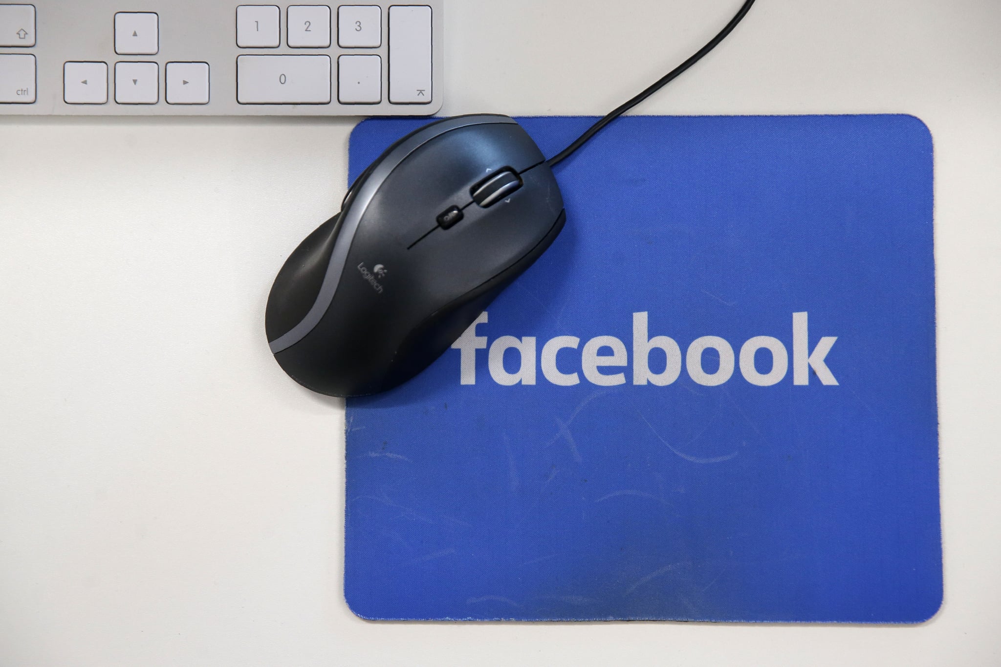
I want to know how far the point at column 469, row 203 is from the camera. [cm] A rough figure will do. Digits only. 24
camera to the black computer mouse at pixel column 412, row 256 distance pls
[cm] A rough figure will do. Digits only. 24
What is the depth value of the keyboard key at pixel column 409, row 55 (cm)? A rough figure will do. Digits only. 27
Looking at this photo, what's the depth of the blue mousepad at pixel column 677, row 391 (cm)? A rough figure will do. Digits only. 27
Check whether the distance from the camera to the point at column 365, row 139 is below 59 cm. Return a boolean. True
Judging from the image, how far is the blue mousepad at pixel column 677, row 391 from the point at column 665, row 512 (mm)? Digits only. 46
